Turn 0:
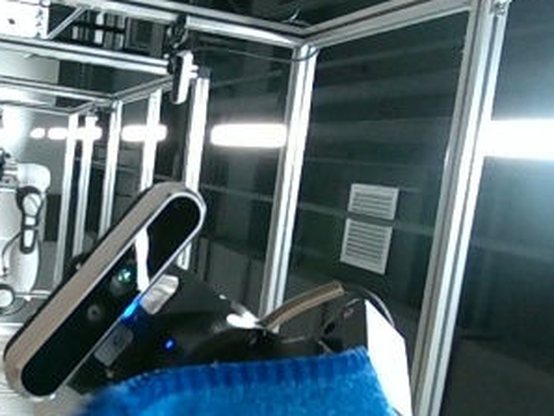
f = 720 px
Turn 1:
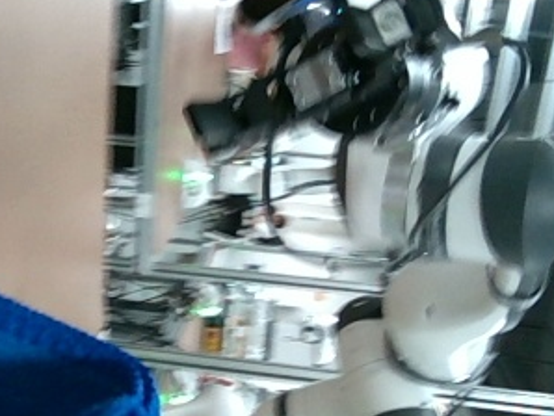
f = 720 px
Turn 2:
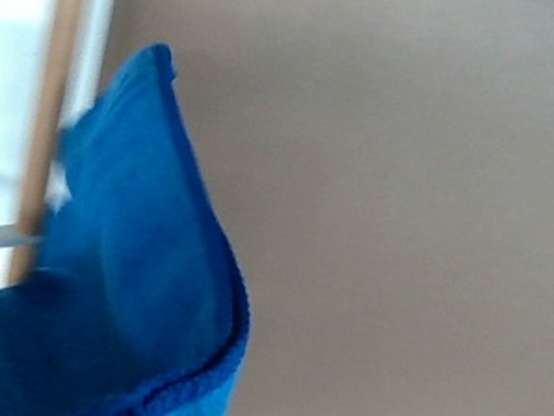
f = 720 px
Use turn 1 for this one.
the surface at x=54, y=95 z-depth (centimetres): 126.2
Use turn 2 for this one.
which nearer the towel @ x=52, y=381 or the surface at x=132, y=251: towel @ x=52, y=381
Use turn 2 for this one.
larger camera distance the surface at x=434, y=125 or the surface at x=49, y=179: surface at x=434, y=125
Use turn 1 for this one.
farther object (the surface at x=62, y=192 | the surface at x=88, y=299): surface at x=88, y=299
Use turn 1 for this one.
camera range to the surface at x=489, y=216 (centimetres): 58.4
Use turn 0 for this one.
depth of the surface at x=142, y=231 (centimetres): 33.2
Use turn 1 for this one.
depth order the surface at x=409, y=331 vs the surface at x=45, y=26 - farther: surface at x=45, y=26
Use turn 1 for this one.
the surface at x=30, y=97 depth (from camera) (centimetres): 114.2
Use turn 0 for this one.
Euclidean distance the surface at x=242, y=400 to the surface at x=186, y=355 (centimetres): 12.2
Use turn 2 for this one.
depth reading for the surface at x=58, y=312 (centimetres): 26.1
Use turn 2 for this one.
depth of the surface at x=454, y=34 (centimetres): 48.3
